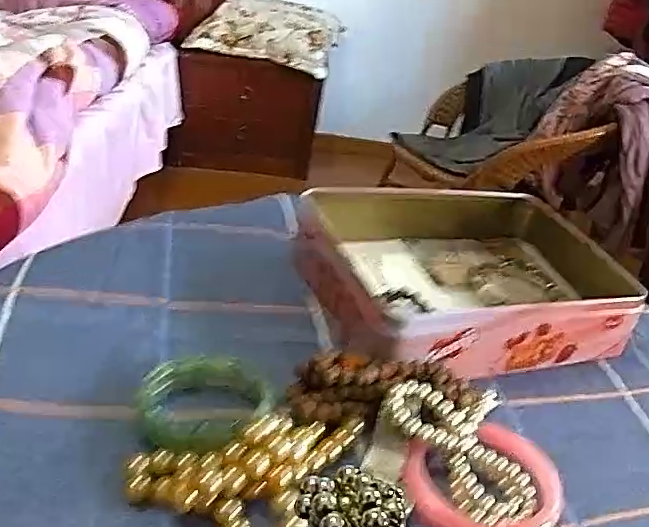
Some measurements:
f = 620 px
the spot at 398,178 or the spot at 84,45 in front	The spot at 84,45
camera-to-spot at 495,320 distance	32.2 cm
the spot at 167,420 observed depth	26.0 cm
distance from camera to the spot at 354,487	12.1 cm
